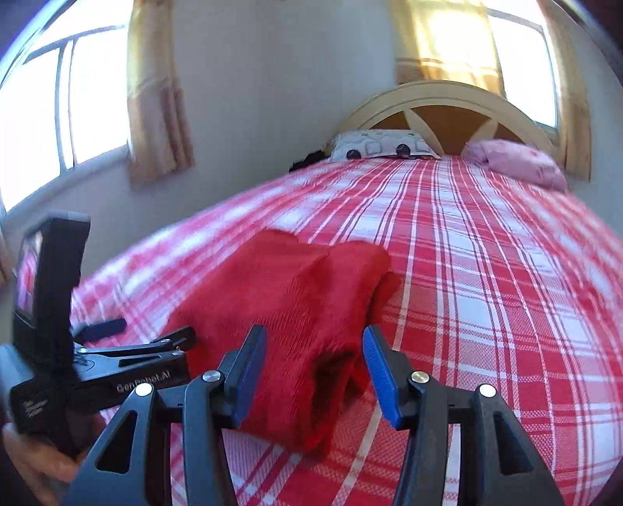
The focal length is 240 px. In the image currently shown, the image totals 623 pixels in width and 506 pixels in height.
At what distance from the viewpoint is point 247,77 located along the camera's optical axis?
1388mm

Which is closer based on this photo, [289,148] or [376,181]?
[376,181]

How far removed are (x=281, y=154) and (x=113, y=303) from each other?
1984 mm

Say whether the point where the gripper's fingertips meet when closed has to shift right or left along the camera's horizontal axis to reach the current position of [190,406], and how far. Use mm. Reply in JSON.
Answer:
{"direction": "left", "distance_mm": 37}

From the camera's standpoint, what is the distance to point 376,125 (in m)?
1.464

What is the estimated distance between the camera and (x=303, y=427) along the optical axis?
0.393ft

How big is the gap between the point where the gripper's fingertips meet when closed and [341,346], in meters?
0.029

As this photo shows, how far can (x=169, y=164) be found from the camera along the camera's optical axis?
103.9cm

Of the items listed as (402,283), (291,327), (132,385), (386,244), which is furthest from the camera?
(386,244)

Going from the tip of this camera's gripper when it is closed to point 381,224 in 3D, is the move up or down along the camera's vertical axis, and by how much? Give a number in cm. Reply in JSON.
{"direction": "up", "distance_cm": 11.7}

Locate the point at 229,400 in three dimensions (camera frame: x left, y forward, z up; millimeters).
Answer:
(27, 65, -43)

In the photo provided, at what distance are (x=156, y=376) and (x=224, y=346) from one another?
0.069 meters

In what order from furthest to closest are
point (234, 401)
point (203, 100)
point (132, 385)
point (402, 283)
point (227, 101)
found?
point (227, 101) > point (203, 100) > point (402, 283) > point (132, 385) > point (234, 401)

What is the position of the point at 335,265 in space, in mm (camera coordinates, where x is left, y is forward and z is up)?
(-22, 232, 3)

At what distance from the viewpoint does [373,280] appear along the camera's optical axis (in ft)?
0.698

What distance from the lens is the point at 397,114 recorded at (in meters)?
1.341

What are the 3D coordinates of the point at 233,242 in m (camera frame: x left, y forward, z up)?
(0.152, 0.434, 0.048)

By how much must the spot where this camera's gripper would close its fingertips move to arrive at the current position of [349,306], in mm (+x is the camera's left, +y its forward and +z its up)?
(-27, 50, 7)

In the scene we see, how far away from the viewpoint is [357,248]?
261 mm

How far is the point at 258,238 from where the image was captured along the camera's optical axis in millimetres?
329

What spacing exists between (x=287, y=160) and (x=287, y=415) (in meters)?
2.119

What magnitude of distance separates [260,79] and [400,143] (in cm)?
133.5

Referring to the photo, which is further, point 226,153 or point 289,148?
point 289,148

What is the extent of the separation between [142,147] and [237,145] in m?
0.752

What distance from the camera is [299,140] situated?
5.978ft

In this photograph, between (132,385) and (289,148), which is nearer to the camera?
(132,385)

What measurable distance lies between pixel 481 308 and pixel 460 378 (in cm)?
10.1
